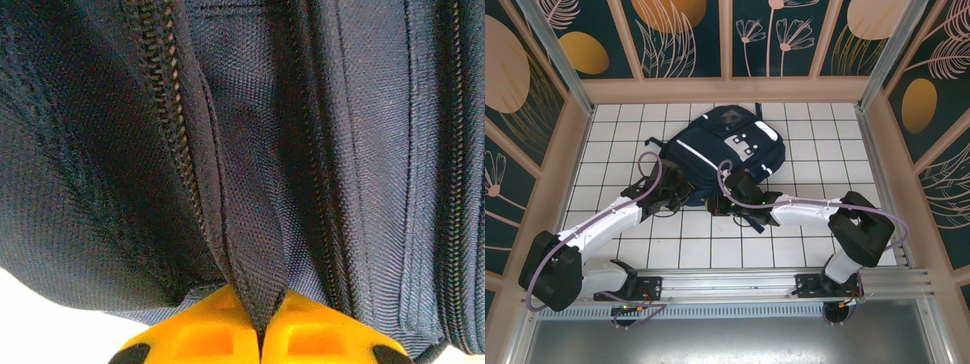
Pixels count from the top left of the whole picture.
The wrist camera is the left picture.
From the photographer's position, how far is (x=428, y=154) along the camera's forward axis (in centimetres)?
10.1

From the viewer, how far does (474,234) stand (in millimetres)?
102

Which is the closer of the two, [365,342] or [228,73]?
[365,342]

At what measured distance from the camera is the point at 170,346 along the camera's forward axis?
0.064 metres

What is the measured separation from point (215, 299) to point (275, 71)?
0.058m

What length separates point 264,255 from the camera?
0.078 m

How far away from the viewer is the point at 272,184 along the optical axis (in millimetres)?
97

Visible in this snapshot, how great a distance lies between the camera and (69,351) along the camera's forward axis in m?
0.165

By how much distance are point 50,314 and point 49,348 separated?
0.017 meters

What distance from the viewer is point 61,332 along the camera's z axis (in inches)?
6.32

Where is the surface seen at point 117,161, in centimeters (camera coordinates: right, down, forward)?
(-3.2, -0.5, 8.9)

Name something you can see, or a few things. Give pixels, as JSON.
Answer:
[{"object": "zip", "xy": [162, 83]}]

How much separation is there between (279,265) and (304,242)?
0.085 ft

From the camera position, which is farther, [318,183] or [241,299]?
[318,183]

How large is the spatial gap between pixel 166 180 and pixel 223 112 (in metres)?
0.023

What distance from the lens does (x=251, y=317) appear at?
7.2cm

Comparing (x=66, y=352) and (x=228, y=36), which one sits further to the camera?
(x=66, y=352)

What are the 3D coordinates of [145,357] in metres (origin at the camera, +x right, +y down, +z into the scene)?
(-0.017, 0.031, 0.061)
